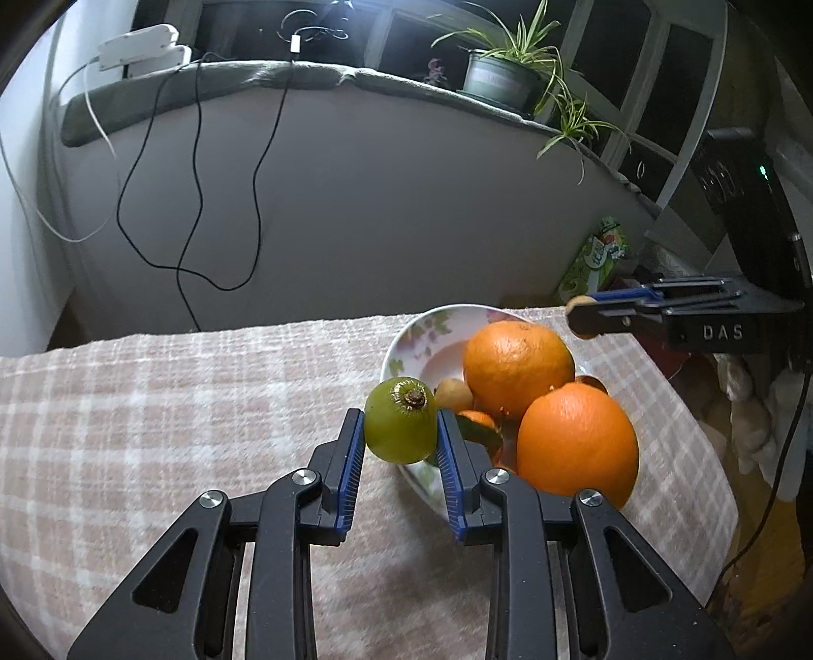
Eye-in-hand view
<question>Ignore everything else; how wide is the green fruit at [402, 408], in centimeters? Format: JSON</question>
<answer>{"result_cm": 2.7}</answer>
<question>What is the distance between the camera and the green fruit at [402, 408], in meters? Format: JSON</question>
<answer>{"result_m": 0.108}</answer>
